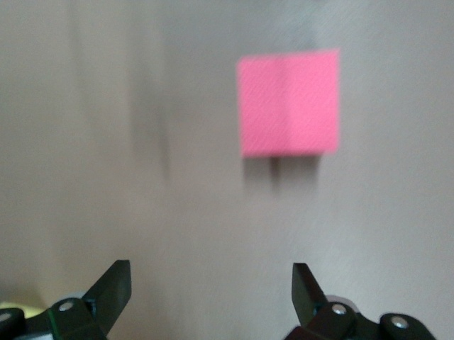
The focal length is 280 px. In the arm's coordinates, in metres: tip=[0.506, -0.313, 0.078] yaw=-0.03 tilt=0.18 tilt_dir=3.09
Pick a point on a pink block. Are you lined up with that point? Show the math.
Pink block: pixel (287, 91)
Where the gripper would land: (234, 233)
Error right in the image: about 0.046 m
Error up in the image: about 0.110 m
Image right, in the arm's axes = (cos(yaw), sin(yaw)) = (cos(-0.03), sin(-0.03)) = (1.000, -0.030)
Image up, in the arm's axes = (-sin(yaw), cos(yaw)) = (0.030, 1.000)
Move = error right * image right + error up * image up = 0.046 * (1.000, -0.030) + 0.110 * (0.030, 1.000) = (0.049, 0.109) m
Target = tip + move = (0.506, -0.313) + (0.049, 0.109) = (0.555, -0.204) m
Length of the move = sqrt(0.049^2 + 0.109^2) = 0.120 m
Lined up (within 0.02 m)? 0.120 >= 0.02, so no
